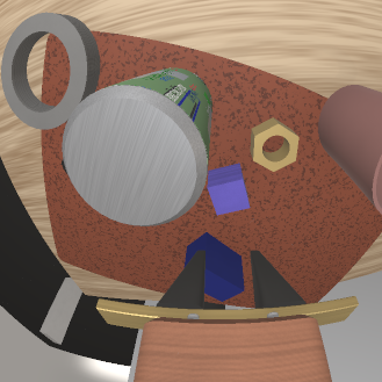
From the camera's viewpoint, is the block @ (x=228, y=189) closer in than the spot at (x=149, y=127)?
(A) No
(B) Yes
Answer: A
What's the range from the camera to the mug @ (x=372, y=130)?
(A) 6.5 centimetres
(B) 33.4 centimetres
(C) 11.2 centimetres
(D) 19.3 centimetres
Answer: C
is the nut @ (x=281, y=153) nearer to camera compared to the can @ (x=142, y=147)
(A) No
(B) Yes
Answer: A
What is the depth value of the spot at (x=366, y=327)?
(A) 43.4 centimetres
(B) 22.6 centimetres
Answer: A
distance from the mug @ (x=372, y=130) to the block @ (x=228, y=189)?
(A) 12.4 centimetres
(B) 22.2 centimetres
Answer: A
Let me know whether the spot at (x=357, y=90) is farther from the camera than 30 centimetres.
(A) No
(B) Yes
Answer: A
